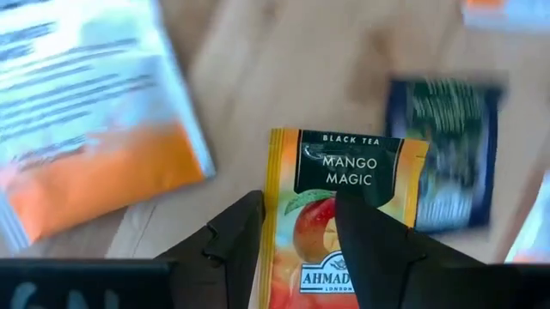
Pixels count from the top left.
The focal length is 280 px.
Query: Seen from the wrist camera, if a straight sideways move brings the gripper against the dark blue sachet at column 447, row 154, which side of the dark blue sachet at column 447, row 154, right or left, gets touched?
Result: left
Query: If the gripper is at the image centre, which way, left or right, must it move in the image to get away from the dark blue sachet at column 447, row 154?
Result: left
